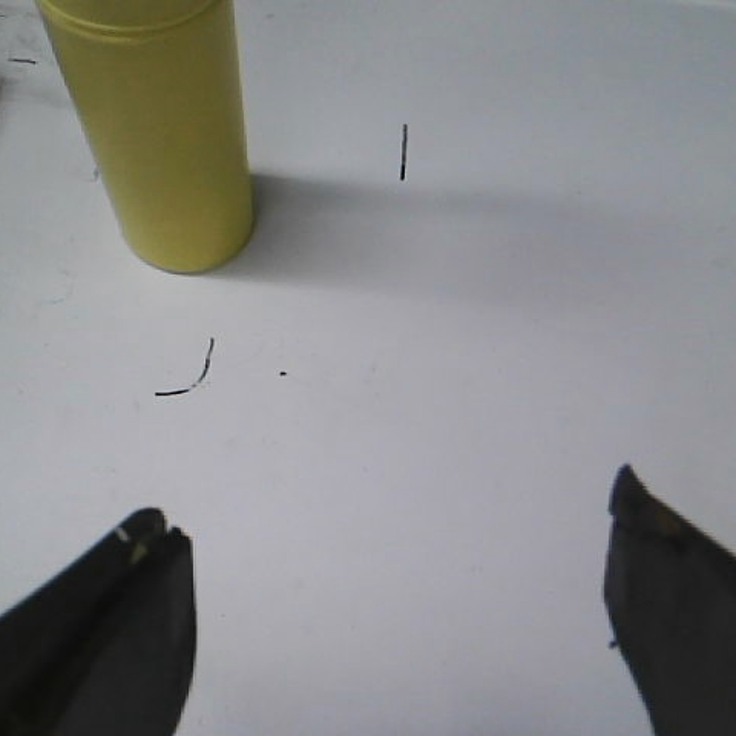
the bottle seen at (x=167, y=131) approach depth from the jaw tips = 19.0cm
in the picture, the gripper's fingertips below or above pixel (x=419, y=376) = below
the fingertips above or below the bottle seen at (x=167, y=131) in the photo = below
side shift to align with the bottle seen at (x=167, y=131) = 8.2cm left
